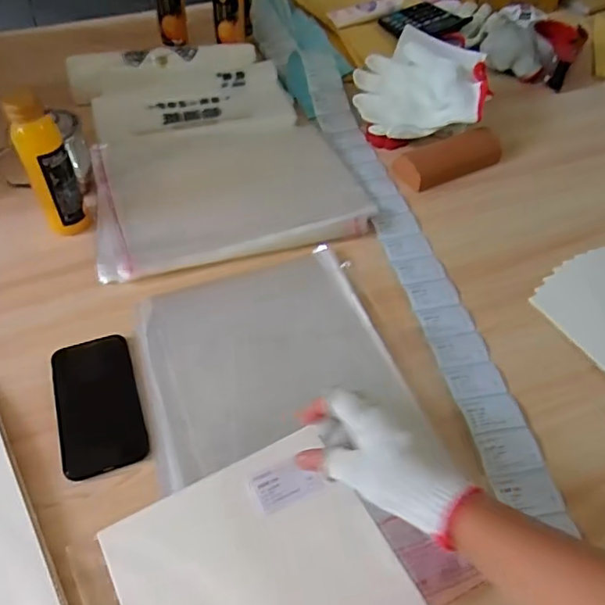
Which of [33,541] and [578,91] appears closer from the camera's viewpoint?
[33,541]

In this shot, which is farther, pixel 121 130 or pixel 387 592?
pixel 121 130

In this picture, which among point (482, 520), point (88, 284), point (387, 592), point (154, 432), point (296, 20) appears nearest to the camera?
point (482, 520)

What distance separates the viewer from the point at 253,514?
480mm

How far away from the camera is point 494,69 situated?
0.952m

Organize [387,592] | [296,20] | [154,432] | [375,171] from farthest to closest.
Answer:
1. [296,20]
2. [375,171]
3. [154,432]
4. [387,592]

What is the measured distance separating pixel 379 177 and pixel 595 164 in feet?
1.539

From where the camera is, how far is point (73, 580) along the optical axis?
43.8 cm

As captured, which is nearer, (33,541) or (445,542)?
(445,542)

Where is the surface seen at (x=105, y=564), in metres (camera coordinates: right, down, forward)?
(-0.158, 0.210, 0.447)

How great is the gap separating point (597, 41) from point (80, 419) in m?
1.114

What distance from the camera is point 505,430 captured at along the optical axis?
20.98 inches

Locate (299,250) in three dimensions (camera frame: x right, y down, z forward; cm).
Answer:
(-0.3, -6.3, 68.0)

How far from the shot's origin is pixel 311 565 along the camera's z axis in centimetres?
45.8

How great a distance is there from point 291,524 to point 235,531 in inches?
1.88

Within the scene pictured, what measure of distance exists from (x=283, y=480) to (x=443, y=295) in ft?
0.958

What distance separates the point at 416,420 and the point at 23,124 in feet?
1.688

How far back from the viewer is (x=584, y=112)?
977 mm

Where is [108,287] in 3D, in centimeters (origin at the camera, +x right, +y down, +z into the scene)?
(-22.5, -1.8, 64.6)

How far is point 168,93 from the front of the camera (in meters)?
0.843

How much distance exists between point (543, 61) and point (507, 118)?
10.4cm

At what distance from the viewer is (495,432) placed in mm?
531

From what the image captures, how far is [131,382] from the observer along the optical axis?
56.9cm
